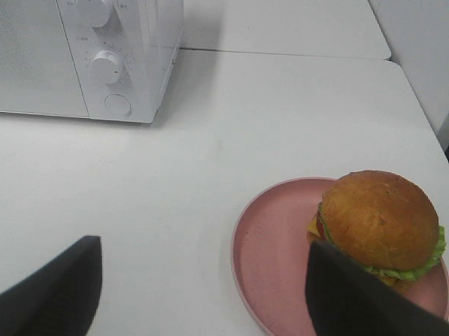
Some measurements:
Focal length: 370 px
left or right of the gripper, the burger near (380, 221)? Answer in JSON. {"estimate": "right"}
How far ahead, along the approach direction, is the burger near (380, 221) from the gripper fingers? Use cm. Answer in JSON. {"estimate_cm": 15.4}
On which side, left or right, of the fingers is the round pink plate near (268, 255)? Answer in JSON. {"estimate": "right"}
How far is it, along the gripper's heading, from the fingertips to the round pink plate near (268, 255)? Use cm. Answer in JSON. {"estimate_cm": 21.6}
